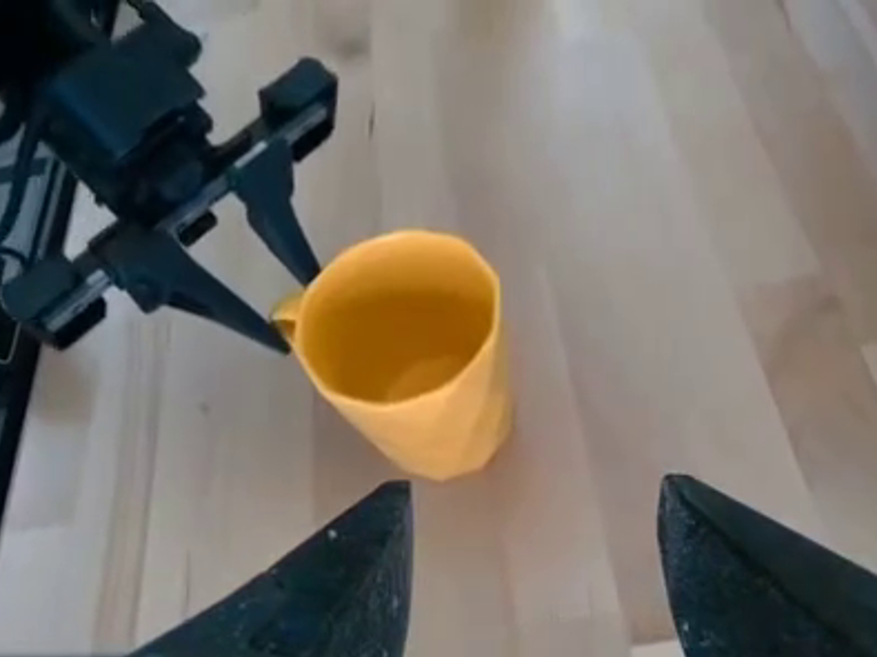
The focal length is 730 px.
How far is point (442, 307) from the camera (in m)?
0.34
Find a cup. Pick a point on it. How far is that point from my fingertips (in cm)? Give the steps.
Where the fingertips would meet: at (532, 522), depth ≈ 10.9 cm
Cup: at (391, 325), depth ≈ 34.8 cm
Forward = object depth − fingertip depth = 34.8 − 10.9 = 23.9 cm
Right of the fingertips ≈ -4.4 cm
Down from the fingertips ≈ -5.4 cm
Total distance = √(forward² + right² + down²) = √(23.9² + (-4.4)² + (-5.4)²) = 24.9 cm
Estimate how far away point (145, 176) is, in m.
0.31
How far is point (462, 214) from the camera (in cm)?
44.5
